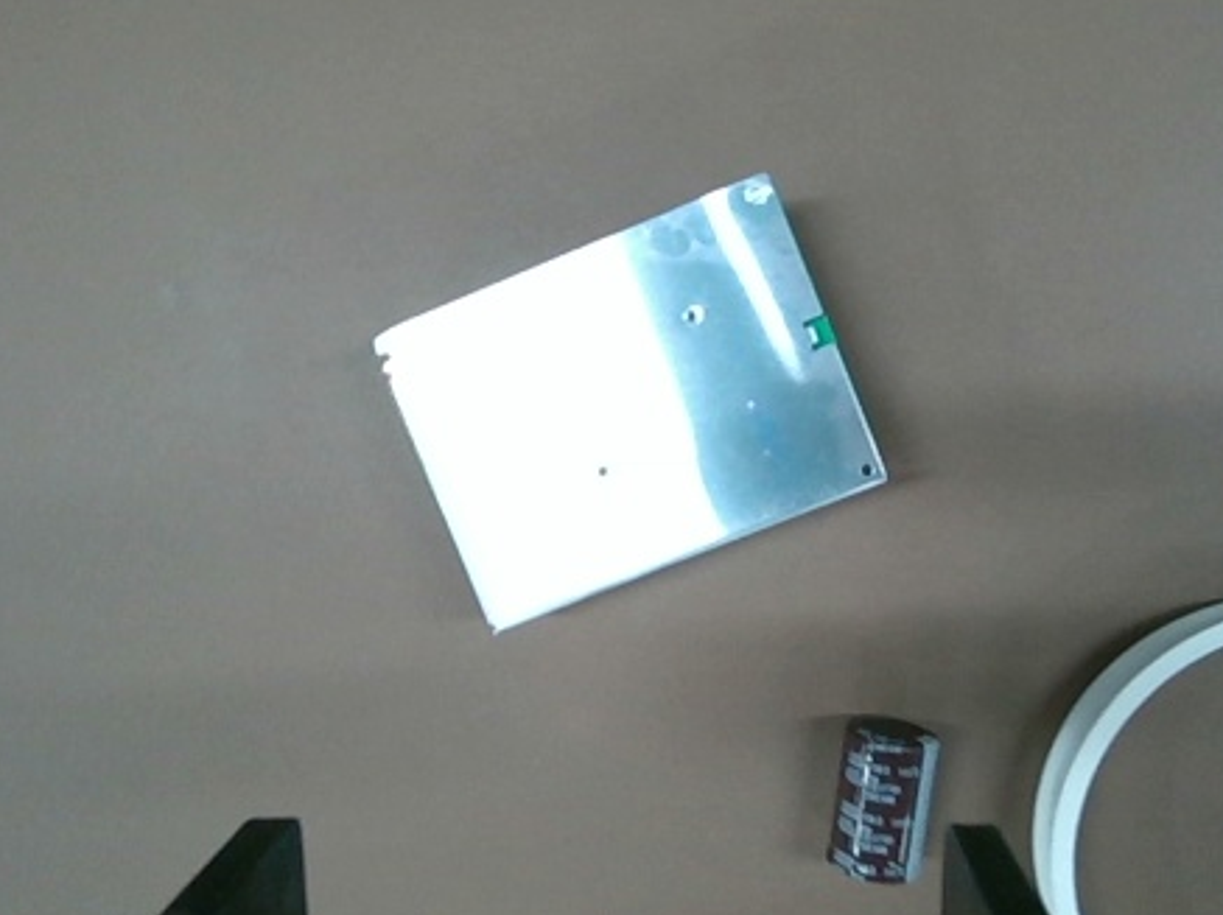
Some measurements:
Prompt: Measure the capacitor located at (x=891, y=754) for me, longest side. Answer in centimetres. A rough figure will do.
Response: 5 centimetres

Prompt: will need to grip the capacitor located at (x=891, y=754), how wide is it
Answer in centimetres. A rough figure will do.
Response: 3 centimetres

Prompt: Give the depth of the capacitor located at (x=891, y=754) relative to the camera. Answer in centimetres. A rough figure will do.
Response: 34 centimetres

